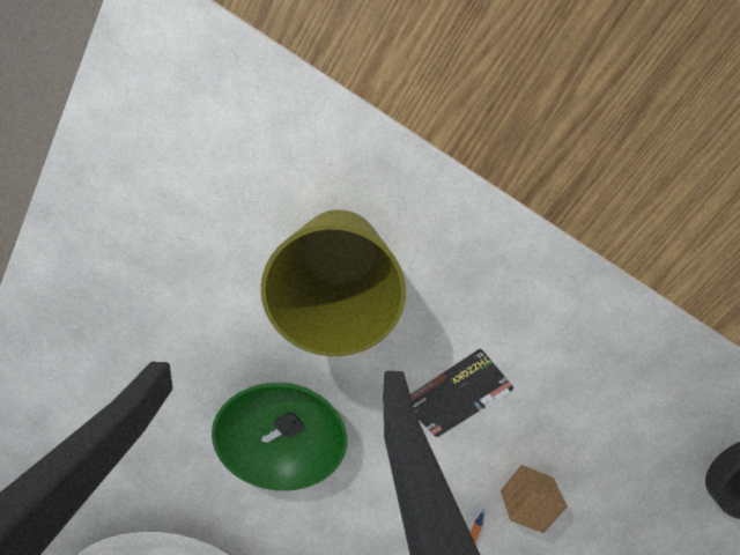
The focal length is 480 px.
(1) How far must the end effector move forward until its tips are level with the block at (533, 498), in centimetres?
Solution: 20.3 cm
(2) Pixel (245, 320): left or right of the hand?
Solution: left
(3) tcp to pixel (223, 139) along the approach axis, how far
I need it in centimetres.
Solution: 22.9 cm
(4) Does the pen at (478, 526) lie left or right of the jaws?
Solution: right
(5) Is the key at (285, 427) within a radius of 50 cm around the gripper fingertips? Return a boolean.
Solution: true
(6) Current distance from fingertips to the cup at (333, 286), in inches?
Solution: 9.2 in
